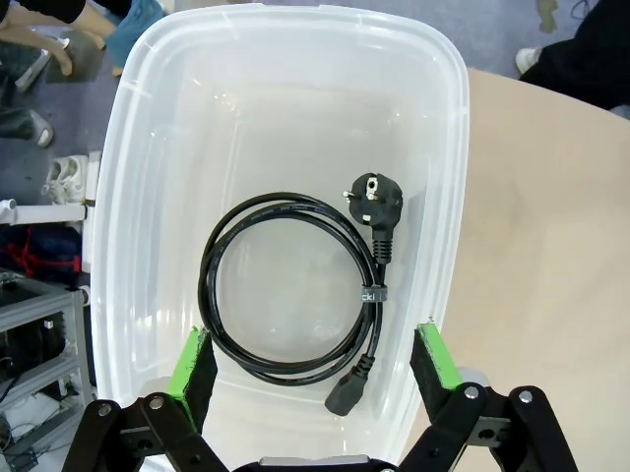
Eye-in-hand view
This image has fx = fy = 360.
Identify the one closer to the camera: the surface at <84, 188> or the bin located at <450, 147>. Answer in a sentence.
For the surface at <84, 188> versus the bin located at <450, 147>, closer to the camera is the bin located at <450, 147>.
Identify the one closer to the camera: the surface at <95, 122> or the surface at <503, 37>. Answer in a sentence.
For the surface at <95, 122> versus the surface at <503, 37>, closer to the camera is the surface at <503, 37>.
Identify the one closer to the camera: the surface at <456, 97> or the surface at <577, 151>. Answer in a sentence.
For the surface at <456, 97> versus the surface at <577, 151>, closer to the camera is the surface at <456, 97>.
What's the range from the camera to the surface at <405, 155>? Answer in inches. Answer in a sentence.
The picture puts the surface at <405, 155> at a depth of 11.0 in.
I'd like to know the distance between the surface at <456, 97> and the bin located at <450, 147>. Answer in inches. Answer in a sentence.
The estimated distance from the bin located at <450, 147> to the surface at <456, 97> is 1.1 in.
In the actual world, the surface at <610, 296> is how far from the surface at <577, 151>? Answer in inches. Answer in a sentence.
Taking depth into account, the surface at <610, 296> and the surface at <577, 151> are 5.9 in apart.
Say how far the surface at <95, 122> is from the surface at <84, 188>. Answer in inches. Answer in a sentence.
Going straight from the surface at <95, 122> to the surface at <84, 188> covers 11.7 in.
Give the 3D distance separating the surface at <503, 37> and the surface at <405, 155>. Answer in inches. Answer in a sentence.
Taking depth into account, the surface at <503, 37> and the surface at <405, 155> are 47.9 in apart.
